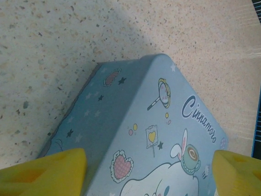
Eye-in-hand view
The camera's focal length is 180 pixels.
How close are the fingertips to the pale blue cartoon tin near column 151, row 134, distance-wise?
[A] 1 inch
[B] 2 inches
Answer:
[A] 1 inch
